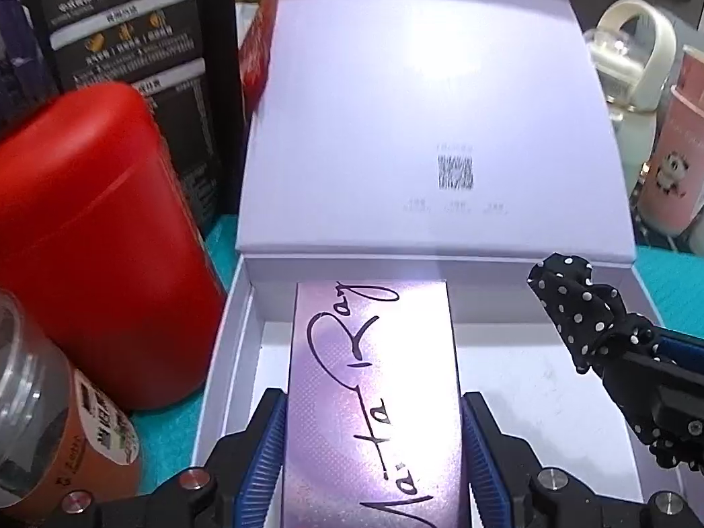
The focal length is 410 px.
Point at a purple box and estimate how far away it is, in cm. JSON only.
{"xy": [376, 482], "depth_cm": 10.0}
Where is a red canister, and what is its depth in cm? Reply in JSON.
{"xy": [73, 212], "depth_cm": 11.7}
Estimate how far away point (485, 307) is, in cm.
23.1
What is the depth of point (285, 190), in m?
0.206
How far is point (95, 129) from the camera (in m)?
0.117
